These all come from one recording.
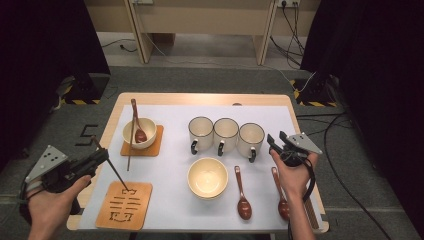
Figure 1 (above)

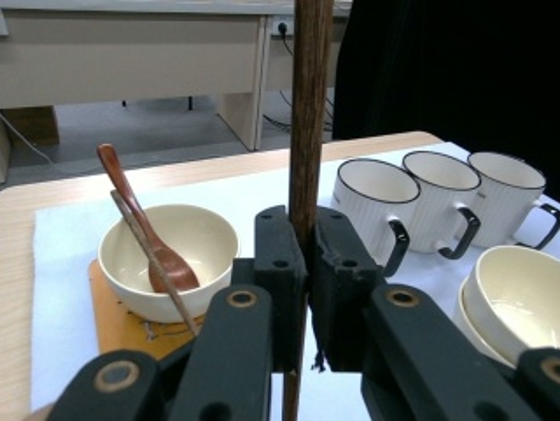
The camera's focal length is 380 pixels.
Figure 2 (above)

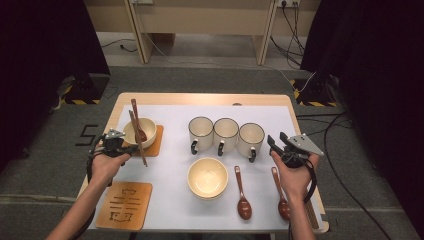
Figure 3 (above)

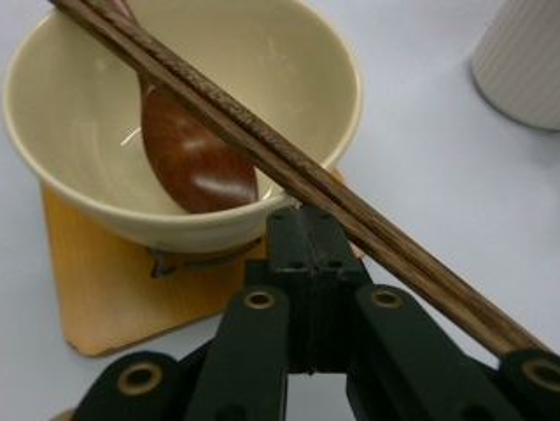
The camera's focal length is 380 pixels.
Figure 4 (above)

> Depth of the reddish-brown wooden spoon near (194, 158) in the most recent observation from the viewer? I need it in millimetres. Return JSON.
{"estimate_mm": 150}
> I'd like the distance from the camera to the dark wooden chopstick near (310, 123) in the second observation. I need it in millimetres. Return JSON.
{"estimate_mm": 87}
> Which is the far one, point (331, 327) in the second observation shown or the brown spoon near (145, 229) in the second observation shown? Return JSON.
{"estimate": "brown spoon near (145, 229) in the second observation shown"}
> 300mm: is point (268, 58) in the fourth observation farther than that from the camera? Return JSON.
{"estimate": false}
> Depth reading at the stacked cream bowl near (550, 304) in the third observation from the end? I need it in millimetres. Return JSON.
{"estimate_mm": 351}
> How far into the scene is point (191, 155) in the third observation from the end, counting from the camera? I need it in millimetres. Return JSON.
{"estimate_mm": 1974}
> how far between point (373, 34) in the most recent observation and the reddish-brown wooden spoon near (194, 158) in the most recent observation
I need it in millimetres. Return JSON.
{"estimate_mm": 181}
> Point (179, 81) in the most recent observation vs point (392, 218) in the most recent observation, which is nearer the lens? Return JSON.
{"estimate": "point (179, 81) in the most recent observation"}
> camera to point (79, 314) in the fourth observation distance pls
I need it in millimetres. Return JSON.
{"estimate_mm": 150}
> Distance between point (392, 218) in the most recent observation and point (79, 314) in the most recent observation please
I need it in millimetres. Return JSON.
{"estimate_mm": 149}
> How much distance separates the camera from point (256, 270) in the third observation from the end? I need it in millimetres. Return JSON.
{"estimate_mm": 78}
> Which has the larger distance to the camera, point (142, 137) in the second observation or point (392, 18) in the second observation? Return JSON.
{"estimate": "point (142, 137) in the second observation"}
